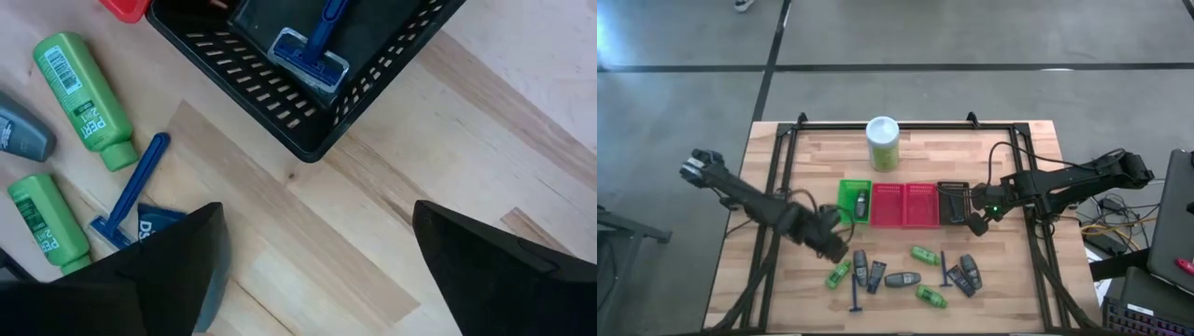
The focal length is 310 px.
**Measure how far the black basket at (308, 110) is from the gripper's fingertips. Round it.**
About 8 centimetres.

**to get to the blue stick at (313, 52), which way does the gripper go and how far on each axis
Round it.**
0 centimetres left, 6 centimetres up and 8 centimetres forward.

